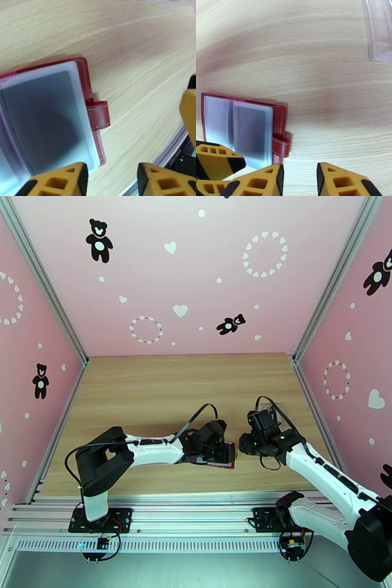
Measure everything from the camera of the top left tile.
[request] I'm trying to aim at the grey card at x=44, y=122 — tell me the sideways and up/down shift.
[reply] left: 4.7 cm and up: 2.3 cm
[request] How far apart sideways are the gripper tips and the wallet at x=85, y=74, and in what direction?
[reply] left: 2.2 cm
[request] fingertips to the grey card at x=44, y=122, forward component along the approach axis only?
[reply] about 1.8 cm
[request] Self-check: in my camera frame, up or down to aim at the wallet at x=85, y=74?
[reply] up
